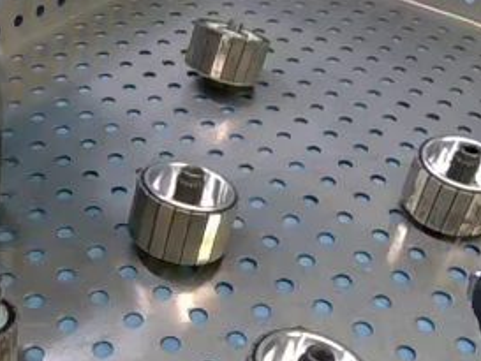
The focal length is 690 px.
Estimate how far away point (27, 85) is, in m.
0.331
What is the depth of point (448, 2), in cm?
40.2
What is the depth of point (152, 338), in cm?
22.6
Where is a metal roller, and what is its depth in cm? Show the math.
Location: (458, 178)
Endpoints: (441, 232), (473, 139)
Size in the image = sqrt((473 - 441)^2 + (232 - 139)^2) = 98 px
Real size: about 3.8 cm
Distance = focal length * real size / size in the image = 690 * 3.8 / 98 = 26.8 cm
